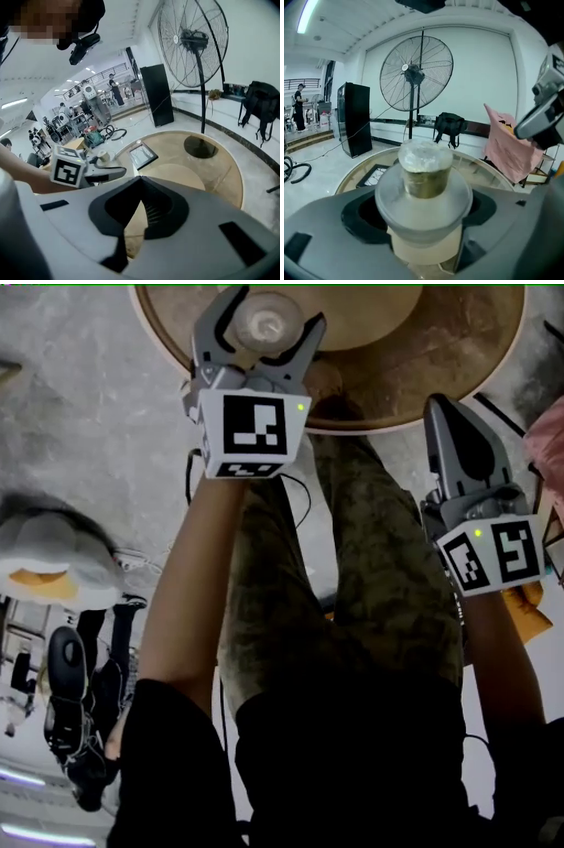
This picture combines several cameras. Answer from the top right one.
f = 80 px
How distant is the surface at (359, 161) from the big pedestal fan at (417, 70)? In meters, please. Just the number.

1.370

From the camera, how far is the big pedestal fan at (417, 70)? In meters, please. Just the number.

0.671

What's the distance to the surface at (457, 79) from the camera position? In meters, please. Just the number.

1.184

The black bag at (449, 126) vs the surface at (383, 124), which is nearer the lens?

black bag at (449, 126)

